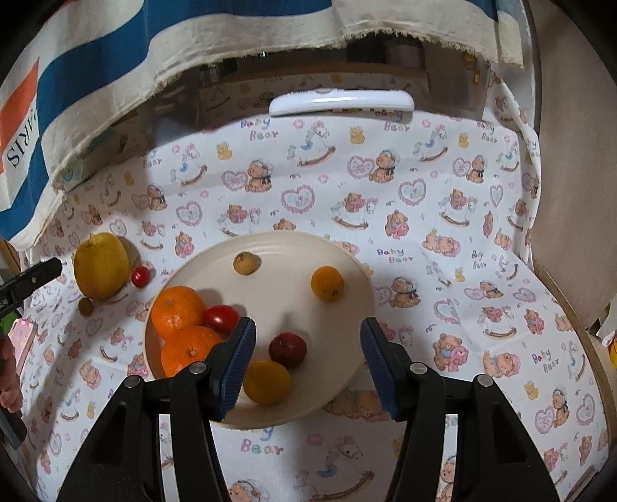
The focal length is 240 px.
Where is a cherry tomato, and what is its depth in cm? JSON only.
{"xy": [221, 317], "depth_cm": 17.0}
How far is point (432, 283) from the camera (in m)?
0.207
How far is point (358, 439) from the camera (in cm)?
11.4
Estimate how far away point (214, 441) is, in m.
0.116
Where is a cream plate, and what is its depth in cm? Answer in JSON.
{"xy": [358, 270], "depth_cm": 19.5}
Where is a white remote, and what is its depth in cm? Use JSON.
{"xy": [341, 100], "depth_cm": 17.7}
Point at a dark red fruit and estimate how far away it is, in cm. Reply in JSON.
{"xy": [287, 349], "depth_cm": 14.8}
